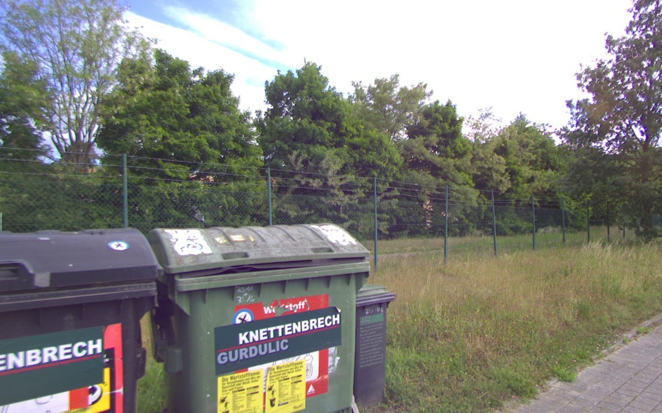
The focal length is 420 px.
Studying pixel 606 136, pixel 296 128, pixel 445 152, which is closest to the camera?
pixel 606 136

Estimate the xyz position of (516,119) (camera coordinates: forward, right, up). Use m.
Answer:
(45.83, 20.24, 9.14)

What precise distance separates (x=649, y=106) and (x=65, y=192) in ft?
81.0

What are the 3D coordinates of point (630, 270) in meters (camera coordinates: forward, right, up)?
(9.34, 6.75, -1.39)

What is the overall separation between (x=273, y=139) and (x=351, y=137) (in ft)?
17.4

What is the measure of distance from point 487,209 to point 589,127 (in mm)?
15637

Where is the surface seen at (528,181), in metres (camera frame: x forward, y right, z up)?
(43.83, 20.73, 2.57)

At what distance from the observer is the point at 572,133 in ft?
66.6

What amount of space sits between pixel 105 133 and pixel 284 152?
9.24m

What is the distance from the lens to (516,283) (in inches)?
313

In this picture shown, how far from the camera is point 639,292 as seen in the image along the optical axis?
763 centimetres

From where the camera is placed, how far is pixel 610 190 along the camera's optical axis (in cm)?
1939

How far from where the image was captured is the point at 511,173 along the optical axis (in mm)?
34613

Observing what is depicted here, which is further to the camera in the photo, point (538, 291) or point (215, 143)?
point (215, 143)

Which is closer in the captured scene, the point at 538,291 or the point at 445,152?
the point at 538,291

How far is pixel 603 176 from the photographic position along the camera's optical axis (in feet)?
61.9

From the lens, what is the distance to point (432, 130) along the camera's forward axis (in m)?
31.1

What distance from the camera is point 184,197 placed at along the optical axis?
19520 mm

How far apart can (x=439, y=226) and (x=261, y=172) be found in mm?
14330

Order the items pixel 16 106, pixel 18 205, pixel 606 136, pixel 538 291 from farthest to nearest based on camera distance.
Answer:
pixel 606 136, pixel 16 106, pixel 18 205, pixel 538 291

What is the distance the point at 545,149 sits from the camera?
43500mm

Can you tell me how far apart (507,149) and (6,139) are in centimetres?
3607

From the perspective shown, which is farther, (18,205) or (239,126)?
(239,126)
